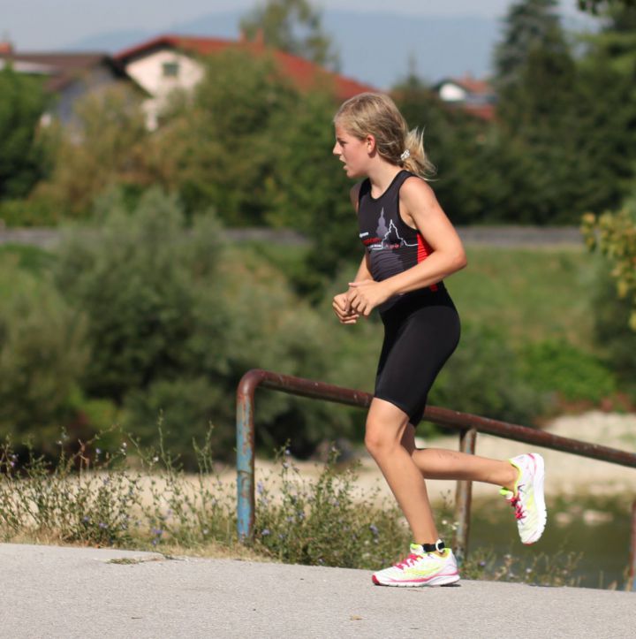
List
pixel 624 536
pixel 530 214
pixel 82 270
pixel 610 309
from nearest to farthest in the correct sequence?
pixel 624 536
pixel 82 270
pixel 610 309
pixel 530 214

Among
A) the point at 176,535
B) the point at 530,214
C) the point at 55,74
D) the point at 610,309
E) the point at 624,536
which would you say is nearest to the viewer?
the point at 176,535

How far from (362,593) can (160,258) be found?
2756 cm

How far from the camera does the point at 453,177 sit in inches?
2153

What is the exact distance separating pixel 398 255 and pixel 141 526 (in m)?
2.14

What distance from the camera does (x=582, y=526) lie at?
2744 cm

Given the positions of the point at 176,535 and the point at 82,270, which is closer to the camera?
the point at 176,535

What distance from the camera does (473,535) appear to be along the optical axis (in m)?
21.6

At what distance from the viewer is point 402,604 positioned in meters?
4.63

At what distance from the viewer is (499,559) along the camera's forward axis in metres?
15.0

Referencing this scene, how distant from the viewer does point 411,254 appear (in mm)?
4988

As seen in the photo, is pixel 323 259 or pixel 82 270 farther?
pixel 323 259

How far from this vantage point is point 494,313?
4694 centimetres

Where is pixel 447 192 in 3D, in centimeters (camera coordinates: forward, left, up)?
(5494, -552, 543)

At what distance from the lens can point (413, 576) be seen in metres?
4.98

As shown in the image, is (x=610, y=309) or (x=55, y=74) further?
(x=55, y=74)

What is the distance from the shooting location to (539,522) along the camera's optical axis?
5.20 m

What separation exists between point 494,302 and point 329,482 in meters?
42.3

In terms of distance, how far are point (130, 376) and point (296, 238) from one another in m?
18.7

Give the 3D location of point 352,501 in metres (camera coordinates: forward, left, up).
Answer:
(6.18, -0.17, -0.87)

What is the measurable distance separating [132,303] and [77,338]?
2357 millimetres

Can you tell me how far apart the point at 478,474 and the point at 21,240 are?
40388mm

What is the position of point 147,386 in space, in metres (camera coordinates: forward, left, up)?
(32.62, 4.33, -1.70)
